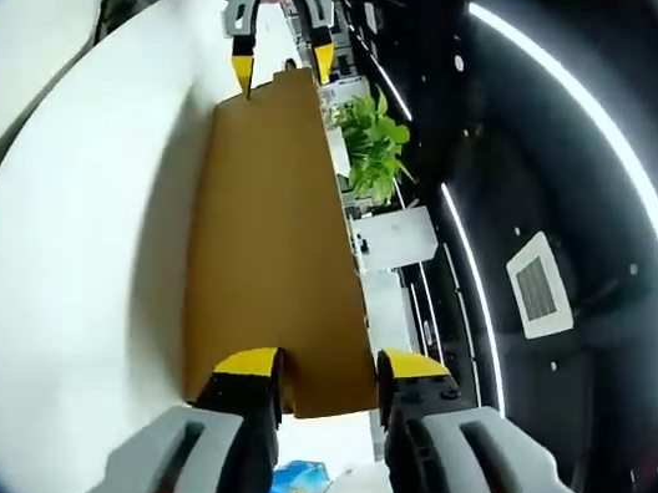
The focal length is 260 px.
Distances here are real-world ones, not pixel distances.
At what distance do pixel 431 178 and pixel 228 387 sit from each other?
512.8cm

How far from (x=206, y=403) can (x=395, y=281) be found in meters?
1.297

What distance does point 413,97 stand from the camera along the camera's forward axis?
163.89 inches

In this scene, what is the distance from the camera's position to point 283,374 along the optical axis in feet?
0.370

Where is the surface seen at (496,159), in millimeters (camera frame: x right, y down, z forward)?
(1974, -983, 2498)

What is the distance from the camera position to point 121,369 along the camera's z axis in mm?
87

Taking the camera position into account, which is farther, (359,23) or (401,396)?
(359,23)

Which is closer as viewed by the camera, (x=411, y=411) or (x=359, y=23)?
(x=411, y=411)

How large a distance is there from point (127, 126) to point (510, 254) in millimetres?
3462

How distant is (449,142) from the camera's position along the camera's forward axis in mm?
3532

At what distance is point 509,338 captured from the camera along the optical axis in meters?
2.810

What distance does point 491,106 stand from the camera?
7.256ft

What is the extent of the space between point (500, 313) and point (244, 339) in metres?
3.897

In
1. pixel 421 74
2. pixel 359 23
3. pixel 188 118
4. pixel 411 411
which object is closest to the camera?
pixel 411 411

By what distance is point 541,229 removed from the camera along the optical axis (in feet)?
6.506

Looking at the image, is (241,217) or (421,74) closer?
(241,217)

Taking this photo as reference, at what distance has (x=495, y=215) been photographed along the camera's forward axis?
2839 mm

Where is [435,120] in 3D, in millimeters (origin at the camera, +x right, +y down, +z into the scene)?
(1764, -2047, 3689)

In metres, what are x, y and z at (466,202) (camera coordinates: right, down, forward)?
(2.080, -0.642, 3.532)

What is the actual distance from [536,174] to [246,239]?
109.10 inches

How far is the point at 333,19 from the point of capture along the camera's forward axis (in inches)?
7.53

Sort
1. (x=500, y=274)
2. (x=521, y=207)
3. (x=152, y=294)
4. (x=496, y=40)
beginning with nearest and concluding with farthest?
(x=152, y=294) < (x=496, y=40) < (x=521, y=207) < (x=500, y=274)

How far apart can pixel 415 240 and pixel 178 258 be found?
5708mm
